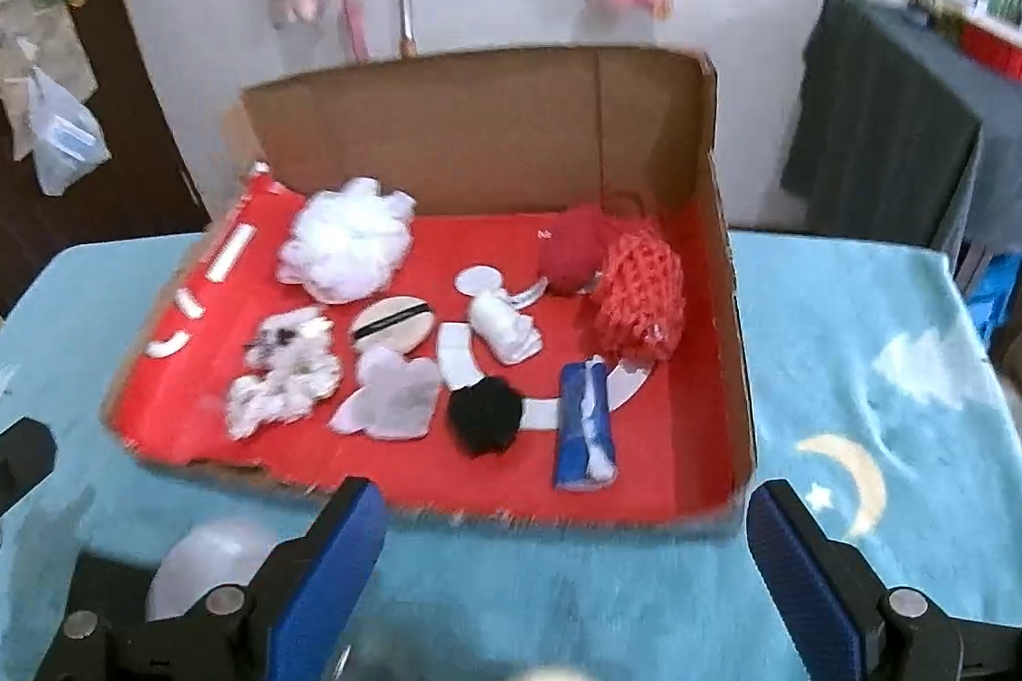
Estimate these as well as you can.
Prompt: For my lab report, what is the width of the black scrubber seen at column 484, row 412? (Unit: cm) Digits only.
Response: 3.9

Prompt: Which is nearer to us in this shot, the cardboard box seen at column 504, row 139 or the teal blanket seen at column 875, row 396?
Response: teal blanket

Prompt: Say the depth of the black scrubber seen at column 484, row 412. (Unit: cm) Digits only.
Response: 28.0

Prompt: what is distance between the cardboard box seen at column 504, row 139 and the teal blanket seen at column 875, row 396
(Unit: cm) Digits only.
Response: 30.6

